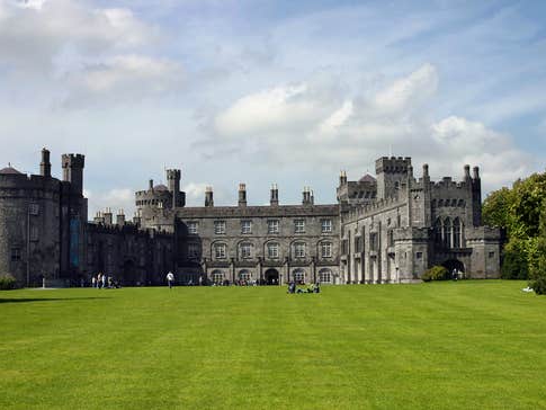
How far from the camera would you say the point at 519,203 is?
177ft

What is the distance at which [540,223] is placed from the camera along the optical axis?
152 ft

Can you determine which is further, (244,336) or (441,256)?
(441,256)

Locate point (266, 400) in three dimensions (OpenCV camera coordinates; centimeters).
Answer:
(-11, 308, 1306)

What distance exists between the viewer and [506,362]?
17.1 meters

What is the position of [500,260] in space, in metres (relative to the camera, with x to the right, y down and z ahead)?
(20.62, 5.06, 75.70)

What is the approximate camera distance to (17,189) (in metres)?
72.9

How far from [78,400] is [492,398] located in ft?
21.7

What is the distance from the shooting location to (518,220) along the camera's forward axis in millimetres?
55358

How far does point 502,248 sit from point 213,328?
2245 inches

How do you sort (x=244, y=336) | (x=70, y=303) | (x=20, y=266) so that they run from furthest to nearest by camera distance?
(x=20, y=266), (x=70, y=303), (x=244, y=336)

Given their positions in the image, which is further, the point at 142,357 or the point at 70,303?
the point at 70,303

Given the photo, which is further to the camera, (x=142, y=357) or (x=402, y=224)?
(x=402, y=224)

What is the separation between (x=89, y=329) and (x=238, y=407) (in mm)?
12048

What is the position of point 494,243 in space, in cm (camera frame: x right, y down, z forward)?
(2018, 354, 7594)

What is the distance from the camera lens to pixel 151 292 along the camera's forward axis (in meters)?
50.0

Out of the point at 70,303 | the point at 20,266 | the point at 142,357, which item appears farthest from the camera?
the point at 20,266

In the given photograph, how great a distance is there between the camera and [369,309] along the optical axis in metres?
31.9

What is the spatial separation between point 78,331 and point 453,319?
12046mm

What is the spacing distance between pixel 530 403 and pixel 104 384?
23.2ft

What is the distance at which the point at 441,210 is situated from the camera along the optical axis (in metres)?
77.4

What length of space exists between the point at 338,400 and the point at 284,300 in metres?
26.1
